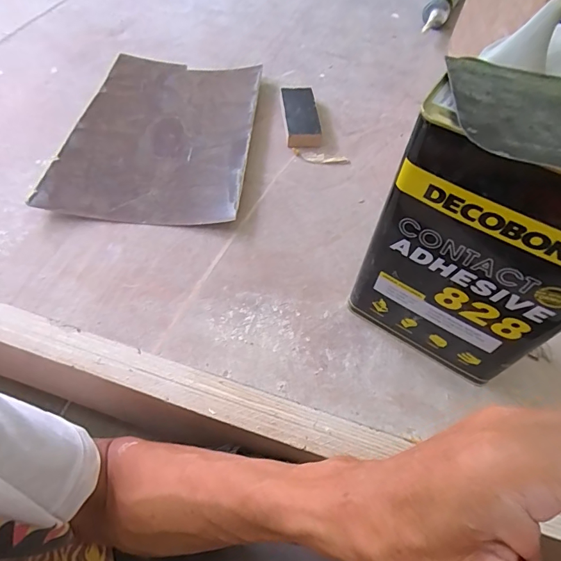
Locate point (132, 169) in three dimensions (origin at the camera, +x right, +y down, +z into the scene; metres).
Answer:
(-0.205, -0.154, 0.546)

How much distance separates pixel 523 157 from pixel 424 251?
4.29 inches

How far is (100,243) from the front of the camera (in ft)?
1.565

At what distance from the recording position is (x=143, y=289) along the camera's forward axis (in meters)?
0.447

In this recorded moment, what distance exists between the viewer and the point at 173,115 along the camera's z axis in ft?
2.071

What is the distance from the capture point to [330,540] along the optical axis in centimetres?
17.1

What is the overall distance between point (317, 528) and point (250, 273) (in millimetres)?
320

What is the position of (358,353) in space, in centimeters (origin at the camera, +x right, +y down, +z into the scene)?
(8.3, 7.7, 41.7)

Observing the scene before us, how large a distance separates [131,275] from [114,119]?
0.296 m

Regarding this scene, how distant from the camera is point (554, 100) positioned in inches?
9.89

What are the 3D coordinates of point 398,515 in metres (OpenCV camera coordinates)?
(0.044, 0.088, 0.147)

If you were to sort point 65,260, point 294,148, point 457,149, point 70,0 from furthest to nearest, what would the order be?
point 70,0 > point 294,148 > point 65,260 > point 457,149

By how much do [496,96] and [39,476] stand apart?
37.2 cm

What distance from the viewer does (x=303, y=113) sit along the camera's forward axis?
629 millimetres

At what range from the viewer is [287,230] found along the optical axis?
0.507 m

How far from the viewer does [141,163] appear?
557 mm

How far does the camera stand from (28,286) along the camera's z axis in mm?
439

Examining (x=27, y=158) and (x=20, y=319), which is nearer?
(x=20, y=319)

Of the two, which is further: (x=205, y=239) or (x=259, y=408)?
(x=205, y=239)

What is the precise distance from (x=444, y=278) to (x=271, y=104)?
473 mm

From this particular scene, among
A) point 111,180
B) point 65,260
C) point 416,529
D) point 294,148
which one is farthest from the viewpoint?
point 294,148

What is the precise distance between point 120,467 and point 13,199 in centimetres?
38.8
